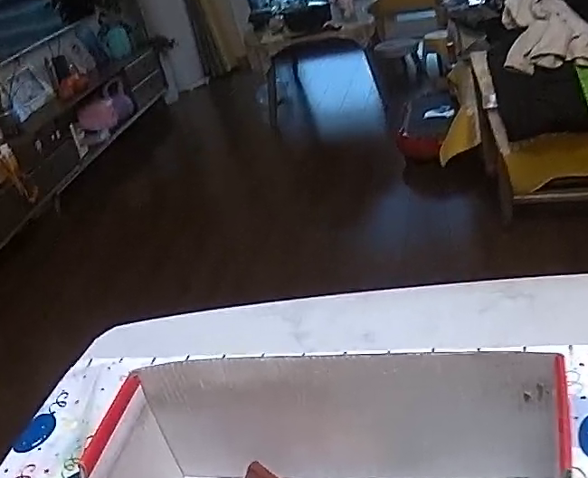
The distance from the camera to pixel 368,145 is 300 centimeters.
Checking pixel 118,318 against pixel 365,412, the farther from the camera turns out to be pixel 118,318.
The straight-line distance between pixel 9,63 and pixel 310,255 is 222 centimeters.
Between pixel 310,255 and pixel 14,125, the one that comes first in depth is pixel 310,255.
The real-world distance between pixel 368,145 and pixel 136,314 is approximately 135 centimeters.
